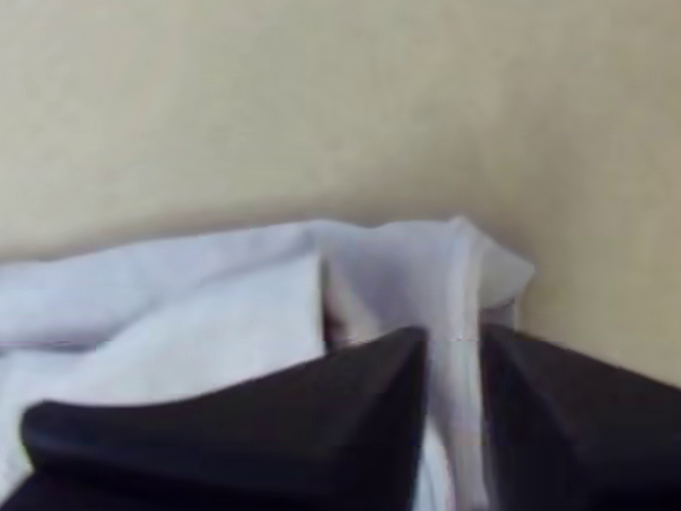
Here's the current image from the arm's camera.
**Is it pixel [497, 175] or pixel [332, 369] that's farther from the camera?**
Looking at pixel [497, 175] and pixel [332, 369], the one further back is pixel [497, 175].

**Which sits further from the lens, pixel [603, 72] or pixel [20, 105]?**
Comparing how far pixel [20, 105] and pixel [603, 72] are from the camera, the farther is pixel [20, 105].

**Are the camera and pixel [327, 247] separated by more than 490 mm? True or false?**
false

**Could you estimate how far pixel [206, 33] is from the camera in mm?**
In camera coordinates, pixel [206, 33] has a depth of 236 mm.

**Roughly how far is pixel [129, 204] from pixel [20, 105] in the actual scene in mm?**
The vector from pixel [129, 204] to pixel [20, 105] has a length of 102 mm.

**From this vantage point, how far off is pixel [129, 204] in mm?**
The range from the camera to pixel [129, 204] is 242 mm.

